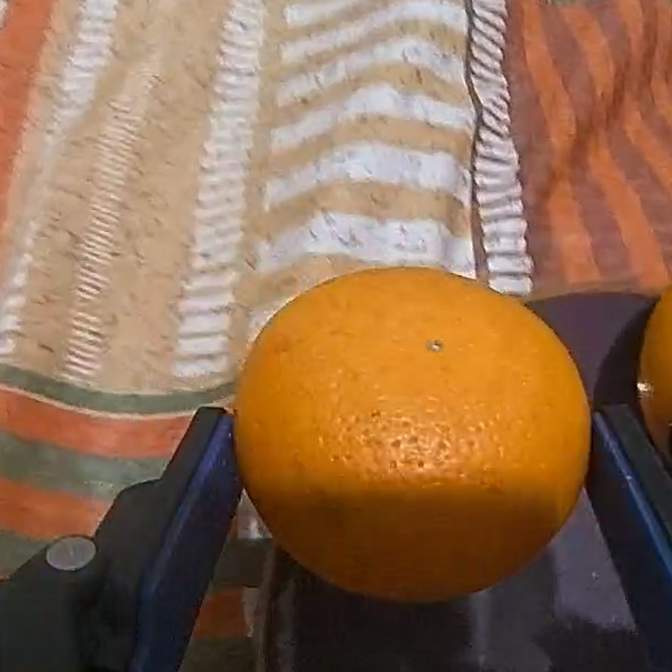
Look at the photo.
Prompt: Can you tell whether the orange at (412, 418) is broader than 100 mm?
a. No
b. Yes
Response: a

